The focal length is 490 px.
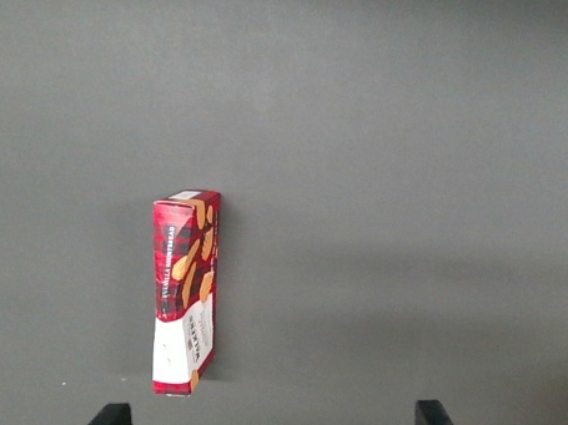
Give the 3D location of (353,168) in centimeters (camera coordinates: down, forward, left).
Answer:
(-4.6, 52.5, -7.6)

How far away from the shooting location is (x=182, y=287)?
1.505 ft

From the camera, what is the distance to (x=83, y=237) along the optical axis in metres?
0.55

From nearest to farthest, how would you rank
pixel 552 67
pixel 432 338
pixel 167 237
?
1. pixel 167 237
2. pixel 552 67
3. pixel 432 338

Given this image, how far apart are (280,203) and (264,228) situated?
0.110 ft

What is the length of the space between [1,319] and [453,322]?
53.2 centimetres

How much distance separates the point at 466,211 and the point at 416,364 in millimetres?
193

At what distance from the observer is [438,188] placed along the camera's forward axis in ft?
1.72

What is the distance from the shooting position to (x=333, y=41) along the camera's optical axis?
1.650ft

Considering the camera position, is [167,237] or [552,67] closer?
[167,237]

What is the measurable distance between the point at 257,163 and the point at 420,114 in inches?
7.05

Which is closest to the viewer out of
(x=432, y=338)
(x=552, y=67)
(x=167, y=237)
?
(x=167, y=237)

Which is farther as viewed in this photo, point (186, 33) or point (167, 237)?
point (186, 33)

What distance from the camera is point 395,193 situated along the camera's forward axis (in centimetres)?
52.7

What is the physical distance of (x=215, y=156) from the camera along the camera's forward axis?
0.53 m

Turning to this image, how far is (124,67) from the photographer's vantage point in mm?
518

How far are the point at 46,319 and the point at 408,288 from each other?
425mm

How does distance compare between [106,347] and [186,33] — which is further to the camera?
[106,347]

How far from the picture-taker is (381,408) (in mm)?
577

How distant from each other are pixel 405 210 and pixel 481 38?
189 millimetres

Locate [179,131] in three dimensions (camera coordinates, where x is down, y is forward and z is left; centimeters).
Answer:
(-8.5, 52.6, 11.1)

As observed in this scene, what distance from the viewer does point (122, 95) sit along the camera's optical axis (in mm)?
523

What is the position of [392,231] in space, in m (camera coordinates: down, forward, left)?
(0.021, 0.535, -0.121)
